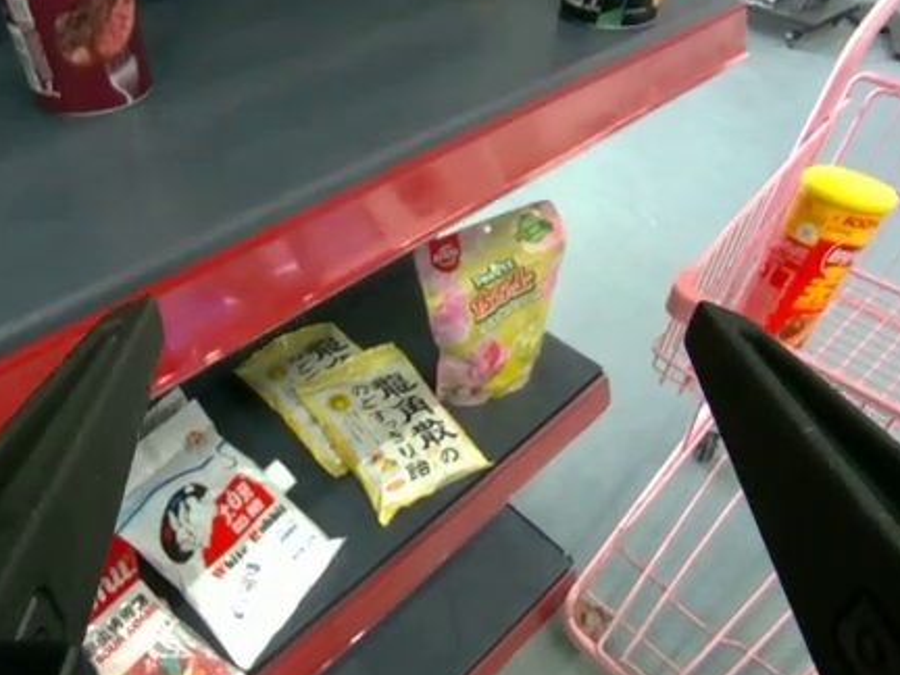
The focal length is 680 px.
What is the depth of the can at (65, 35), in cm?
34.8
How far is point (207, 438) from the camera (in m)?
0.66
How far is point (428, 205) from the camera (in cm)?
34.7
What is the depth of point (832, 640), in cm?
8.8
